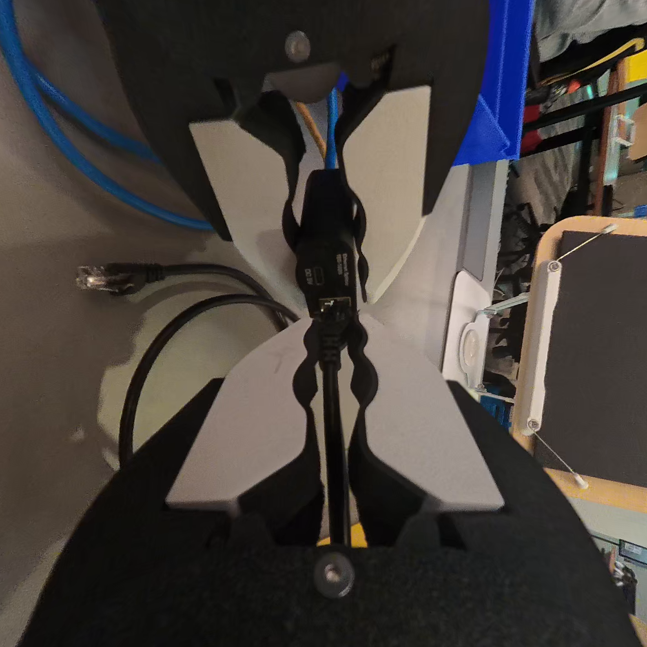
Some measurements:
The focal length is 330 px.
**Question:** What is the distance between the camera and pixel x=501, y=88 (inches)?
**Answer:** 15.3 in.

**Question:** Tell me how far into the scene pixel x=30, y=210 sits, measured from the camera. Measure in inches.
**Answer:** 6.5 in.

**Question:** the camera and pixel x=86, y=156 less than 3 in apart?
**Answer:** No.

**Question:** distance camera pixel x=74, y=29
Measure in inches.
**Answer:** 7.0 in.

